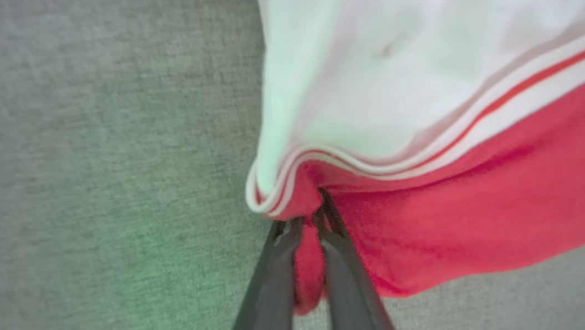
the depth at pixel (229, 166)?
Options: 0.094 m | 0.192 m
Answer:
0.094 m
Distance from camera to pixel (460, 325) minus distance to pixel (99, 109): what is it?
Options: 0.040 m | 0.059 m | 0.086 m
Answer:
0.040 m
Straight-line distance, pixel (526, 165) to pixel (99, 109)?
Options: 0.330 m | 0.154 m | 0.708 m | 0.072 m
Answer:
0.154 m
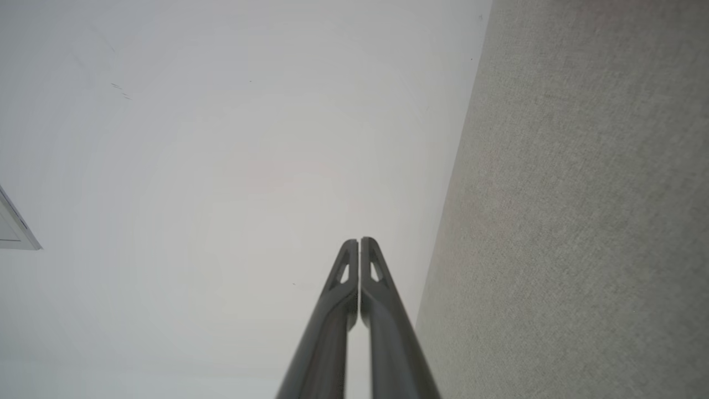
the depth at pixel (388, 35)?
Options: 0.468 m | 0.857 m
Answer:
0.468 m
Distance from camera to pixel (496, 16) minus distance to pixel (595, 238): what is it?
Options: 0.080 m | 0.138 m
Answer:
0.138 m
Straight-line distance, pixel (313, 50) to pixel (595, 238)?
Options: 0.470 m | 0.935 m | 1.861 m | 0.236 m
Answer:
0.470 m
